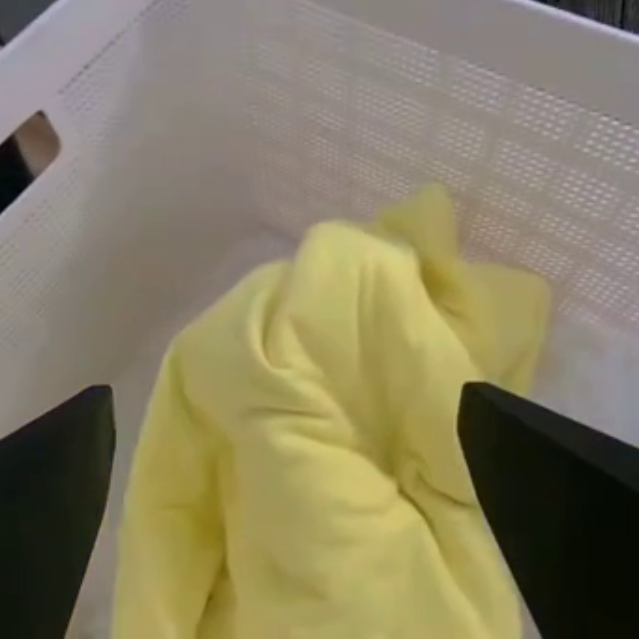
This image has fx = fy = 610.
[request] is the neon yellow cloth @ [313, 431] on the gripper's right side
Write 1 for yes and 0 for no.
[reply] 1
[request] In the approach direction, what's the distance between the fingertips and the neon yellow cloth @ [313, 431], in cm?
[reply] 8.4 centimetres.
